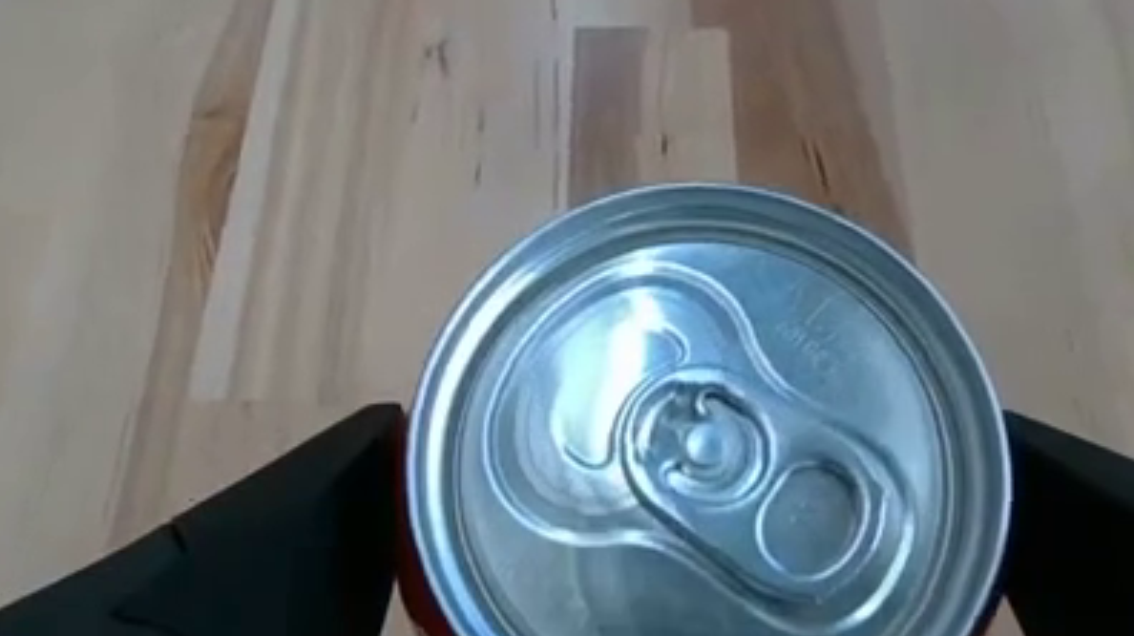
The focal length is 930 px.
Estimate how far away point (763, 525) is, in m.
0.08
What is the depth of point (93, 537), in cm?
20.3
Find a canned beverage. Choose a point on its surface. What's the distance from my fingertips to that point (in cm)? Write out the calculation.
Where the fingertips would meet: at (712, 441), depth ≈ 10.9 cm
Canned beverage: at (705, 474), depth ≈ 8.1 cm
Forward = object depth − fingertip depth = 8.1 − 10.9 = -2.8 cm
Right of the fingertips ≈ -0.3 cm
Down from the fingertips ≈ -0.2 cm
Distance = √(forward² + right² + down²) = √((-2.8)² + (-0.3)² + (-0.2)²) = 2.8 cm
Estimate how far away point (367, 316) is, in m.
0.23
